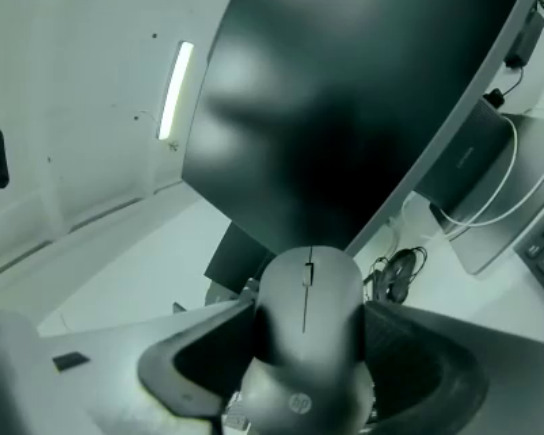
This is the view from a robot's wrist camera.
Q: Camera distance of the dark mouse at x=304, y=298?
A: 9.0 cm
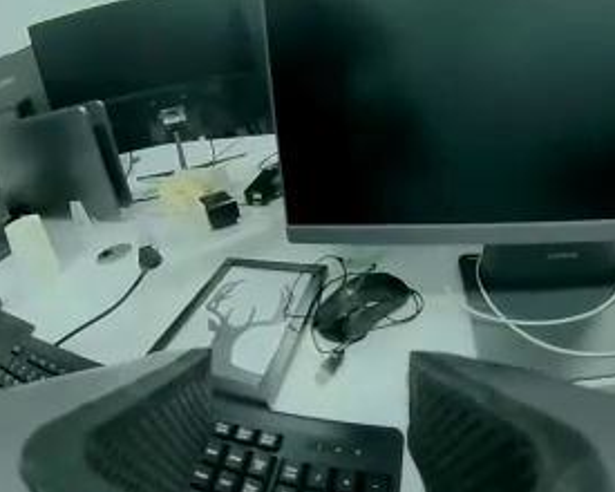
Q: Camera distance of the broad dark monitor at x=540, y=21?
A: 15.5 cm
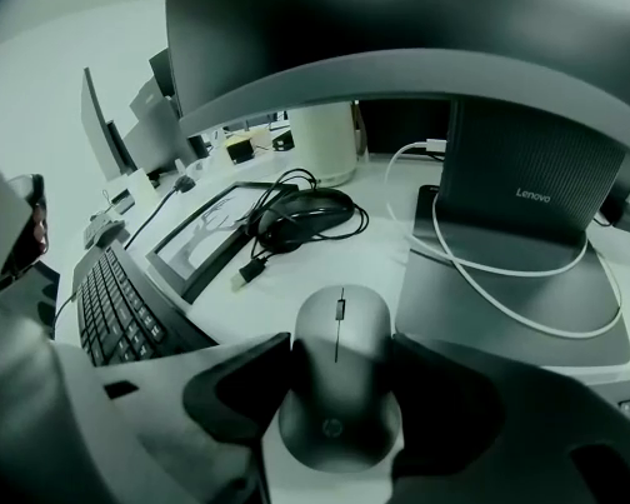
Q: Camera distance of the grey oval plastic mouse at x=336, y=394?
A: 7.2 cm
